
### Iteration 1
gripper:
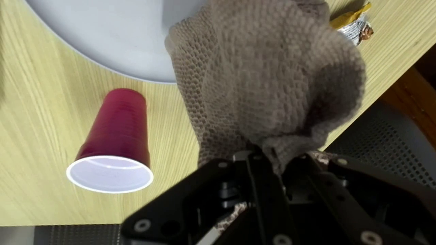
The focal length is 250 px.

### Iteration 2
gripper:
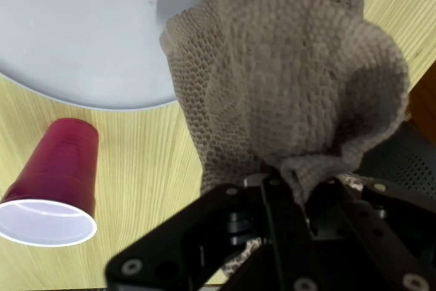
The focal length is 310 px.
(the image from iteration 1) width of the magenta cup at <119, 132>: 78 mm
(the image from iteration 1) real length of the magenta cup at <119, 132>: 128 mm
